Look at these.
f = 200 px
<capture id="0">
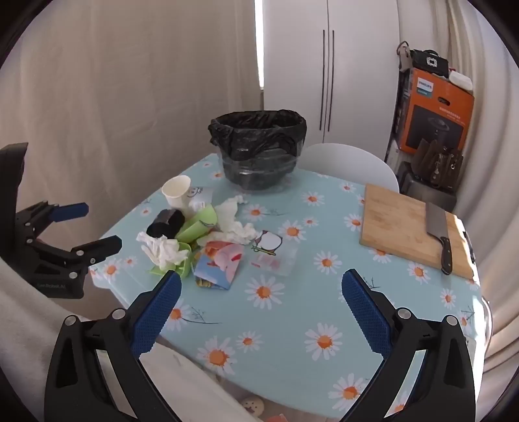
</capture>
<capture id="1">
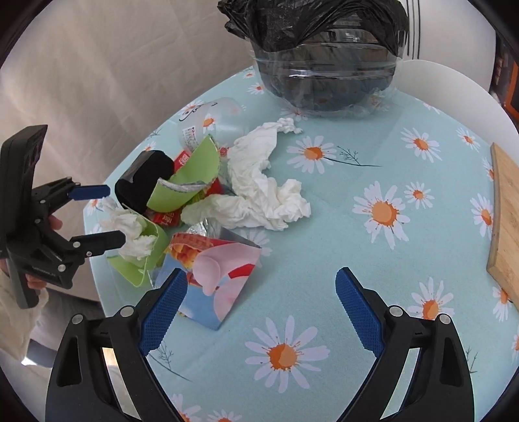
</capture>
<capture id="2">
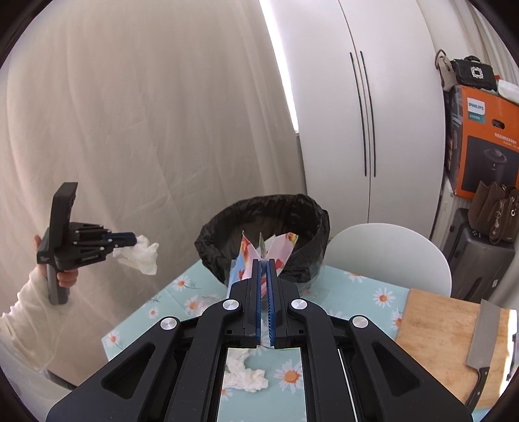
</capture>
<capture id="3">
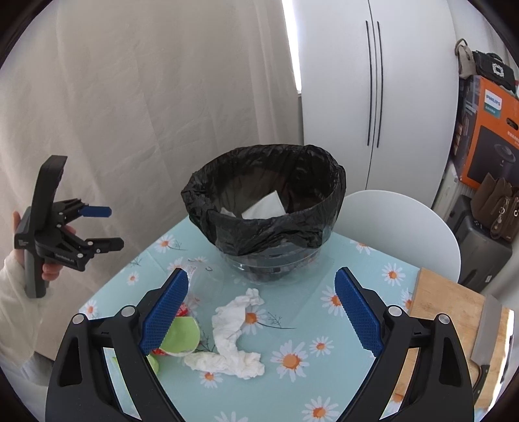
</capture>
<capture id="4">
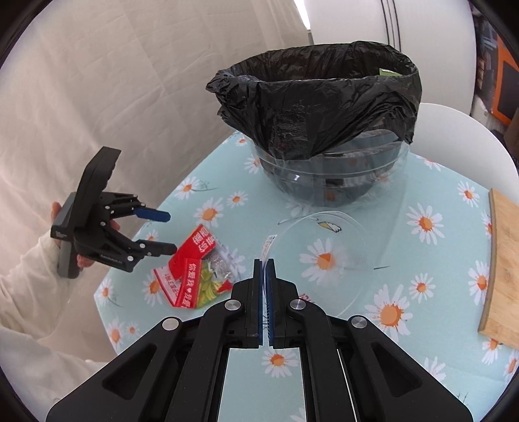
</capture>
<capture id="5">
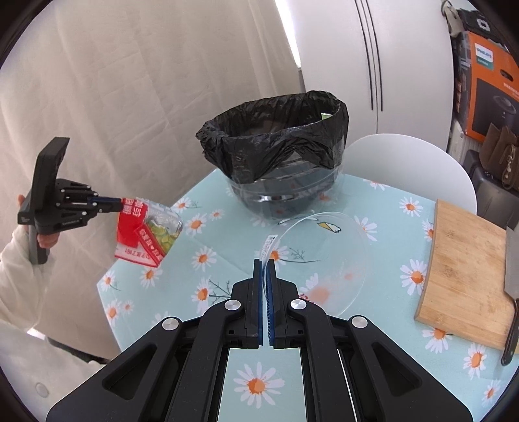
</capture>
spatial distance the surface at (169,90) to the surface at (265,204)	0.602 metres
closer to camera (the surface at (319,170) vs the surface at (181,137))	The surface at (319,170)
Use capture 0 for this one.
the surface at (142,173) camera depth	0.717 metres
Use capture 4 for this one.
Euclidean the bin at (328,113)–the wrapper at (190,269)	0.251 metres
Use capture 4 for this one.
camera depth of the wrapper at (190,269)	0.265 metres
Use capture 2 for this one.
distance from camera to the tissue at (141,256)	0.288 metres
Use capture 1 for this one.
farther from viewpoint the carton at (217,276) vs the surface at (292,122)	The surface at (292,122)
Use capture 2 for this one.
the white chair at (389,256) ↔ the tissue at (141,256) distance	0.560 metres
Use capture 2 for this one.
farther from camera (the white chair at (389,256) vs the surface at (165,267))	The surface at (165,267)
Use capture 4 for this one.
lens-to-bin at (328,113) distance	0.123 metres
